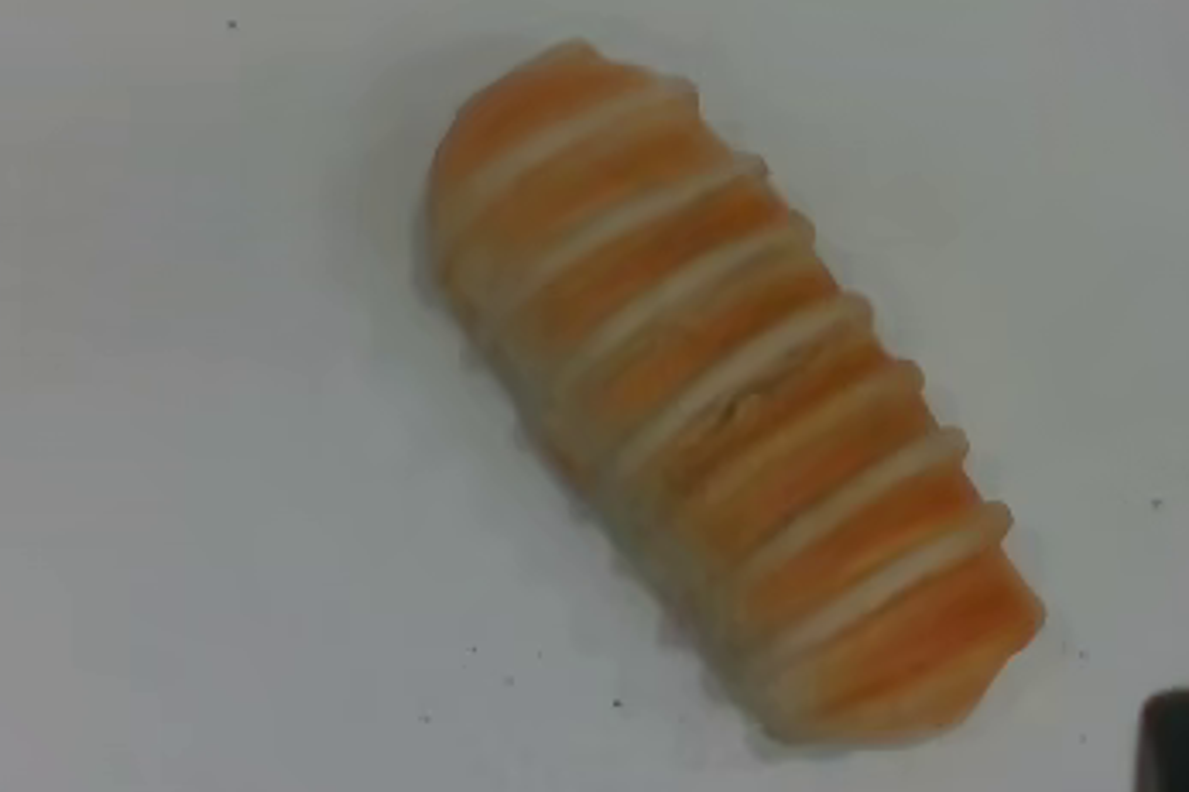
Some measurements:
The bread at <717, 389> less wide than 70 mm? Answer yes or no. Yes.
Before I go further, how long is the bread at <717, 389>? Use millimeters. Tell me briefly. 118 mm or so.
